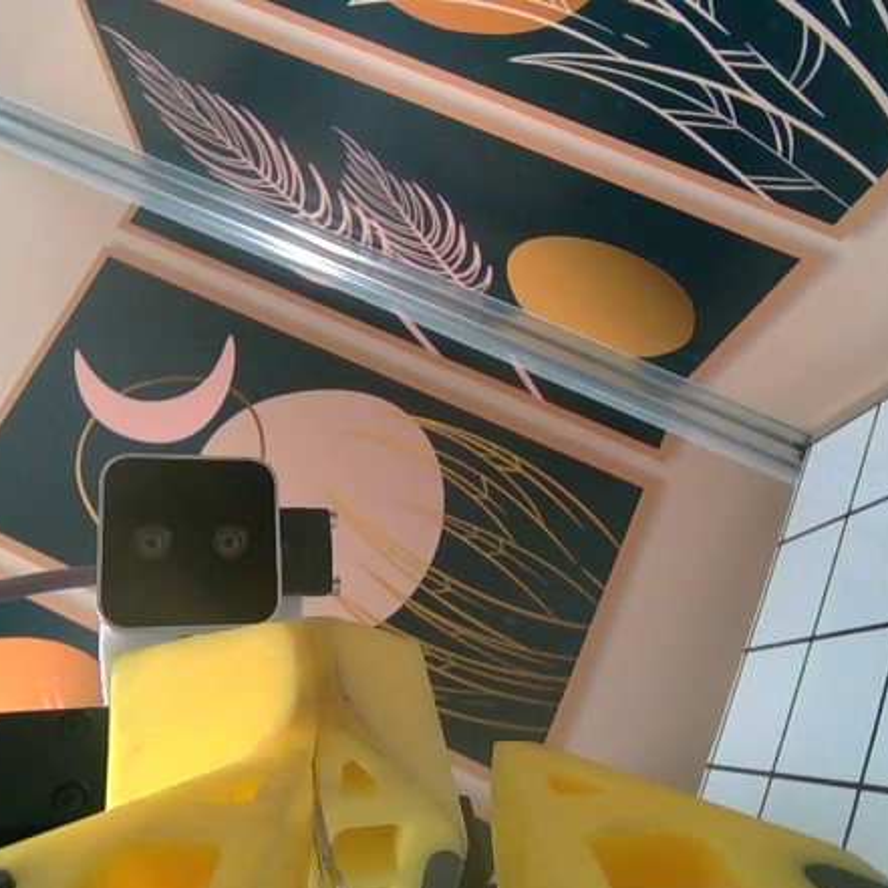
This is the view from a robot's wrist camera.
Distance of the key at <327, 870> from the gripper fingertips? 0.7 inches.
